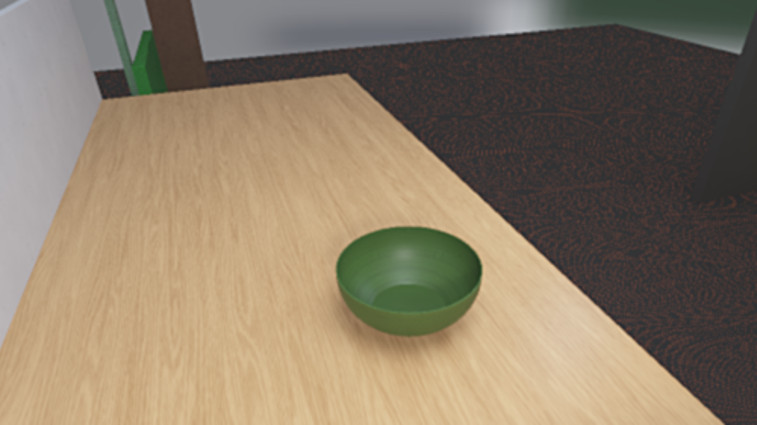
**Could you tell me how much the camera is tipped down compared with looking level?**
30 degrees.

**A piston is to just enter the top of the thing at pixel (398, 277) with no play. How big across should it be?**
20.6 centimeters.

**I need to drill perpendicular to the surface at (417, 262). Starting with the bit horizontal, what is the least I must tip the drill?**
41 degrees.

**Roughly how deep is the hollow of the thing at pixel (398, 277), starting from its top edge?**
8.1 centimeters.

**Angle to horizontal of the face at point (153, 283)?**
0 degrees.

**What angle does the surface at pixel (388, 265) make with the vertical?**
42 degrees.

